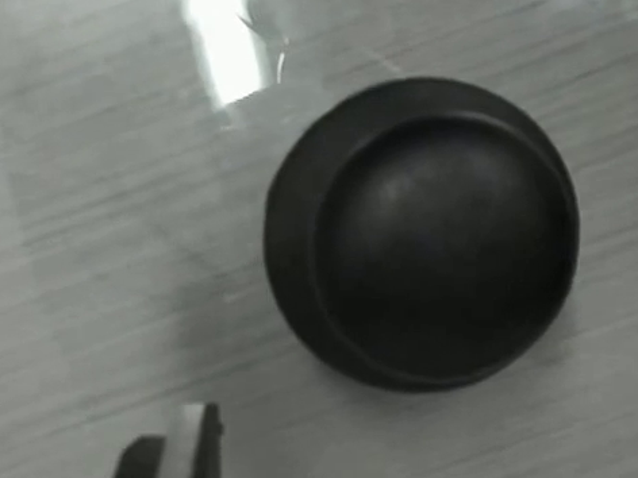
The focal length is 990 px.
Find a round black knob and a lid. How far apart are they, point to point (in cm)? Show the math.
Round black knob: at (422, 219), depth ~ 16.6 cm
Lid: at (427, 149), depth ~ 16.4 cm
Offset in the image plane ~ 1.2 cm
Depth offset = 16.6 - 16.4 = 0.2 cm
Straight-line distance = sqrt(offset in the image plane**2 + depth offset**2) = sqrt(1.2**2 + 0.2**2) = 1.2 cm
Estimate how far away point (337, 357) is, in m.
0.183
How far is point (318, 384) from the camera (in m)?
0.227
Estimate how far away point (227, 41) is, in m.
0.211
